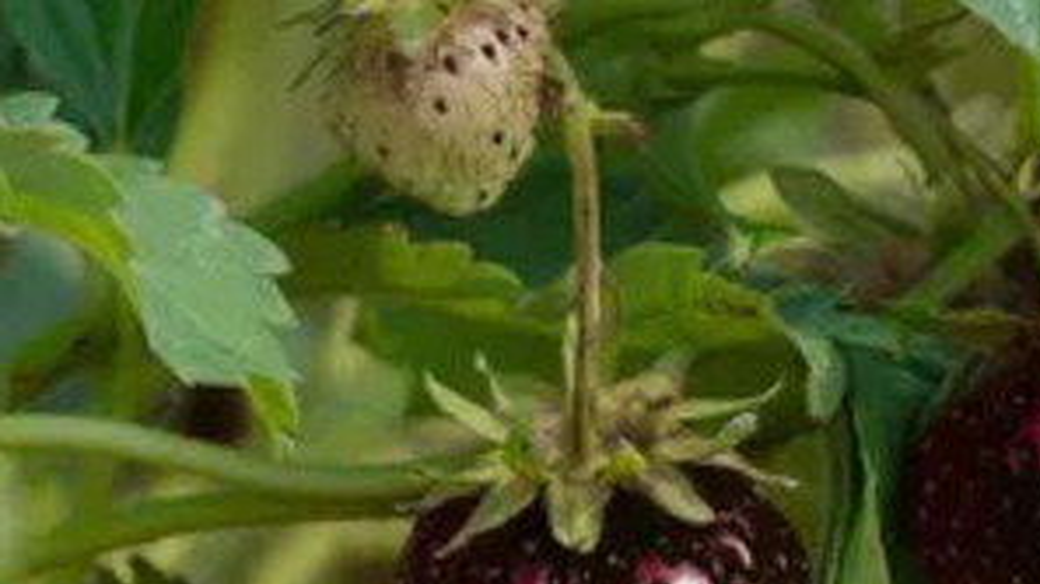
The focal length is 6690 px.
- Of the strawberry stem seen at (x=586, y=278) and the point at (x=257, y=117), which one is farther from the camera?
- The point at (x=257, y=117), I'd say.
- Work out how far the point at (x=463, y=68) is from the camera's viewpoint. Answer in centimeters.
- Looks like 48.6 centimeters.
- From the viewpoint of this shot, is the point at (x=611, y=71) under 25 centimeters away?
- no
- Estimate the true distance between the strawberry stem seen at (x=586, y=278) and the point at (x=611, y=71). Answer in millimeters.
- About 43 millimeters apart.
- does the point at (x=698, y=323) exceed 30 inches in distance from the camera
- no
